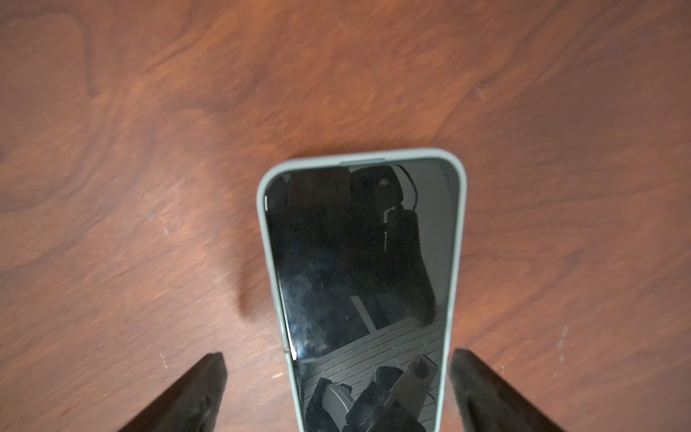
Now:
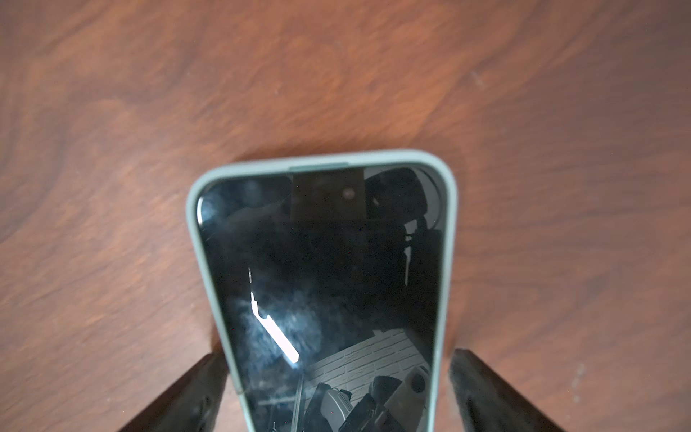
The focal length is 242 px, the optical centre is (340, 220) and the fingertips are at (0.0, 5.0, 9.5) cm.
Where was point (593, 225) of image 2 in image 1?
[571, 208]
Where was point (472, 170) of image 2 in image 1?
[476, 164]
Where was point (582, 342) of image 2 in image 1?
[565, 308]
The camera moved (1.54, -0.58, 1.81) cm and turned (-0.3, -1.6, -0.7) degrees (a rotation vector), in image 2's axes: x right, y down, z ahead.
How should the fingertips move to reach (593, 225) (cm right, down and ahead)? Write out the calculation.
Match in image 1: (571, 208)
Lens distortion: small, but non-square pixels can throw off triangulation
Estimated depth ~ 8.6 cm
Right of the camera = (x - centre x) * depth / focal length = (593 - 340) * 8.6 / 242 = 9.0 cm
Down from the camera = (y - centre y) * depth / focal length = (225 - 220) * 8.6 / 242 = 0.2 cm
From the fingertips = (right, down, depth) - fingertips = (9.0, 0.2, 8.6) - (0.0, 5.0, 9.5) = (9.0, -4.8, -0.9) cm
If I closed now, would that point be between the fingertips? no
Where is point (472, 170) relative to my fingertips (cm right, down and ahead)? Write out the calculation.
Match in image 1: (476, 164)
Lens distortion: small
Corrected for the turn = (476, 164) rotated by (0.3, 1.6, 0.7) degrees = (486, 163)
Disparity in x = 486 - 472 = 14 px
Pixels from centre = 486 - 340 = 146 px
Depth = (focal length * move right - pixels from centre * move ahead) / disparity = (242 * 1.54 - 146 * 1.81) / 14 = (372.68 - 264.26) / 14 = 108.42 / 14 = 7.7 cm
Right of the camera = (x - centre x) * depth / focal length = (472 - 340) * 7.7 / 242 = 4.2 cm
Down from the camera = (y - centre y) * depth / focal length = (170 - 220) * 7.7 / 242 = -1.6 cm
From the fingertips = (right, down, depth) - fingertips = (4.2, -1.6, 7.7) - (0.0, 5.0, 9.5) = (4.2, -6.6, -1.8) cm
If I closed now, would that point be between the fingertips? no
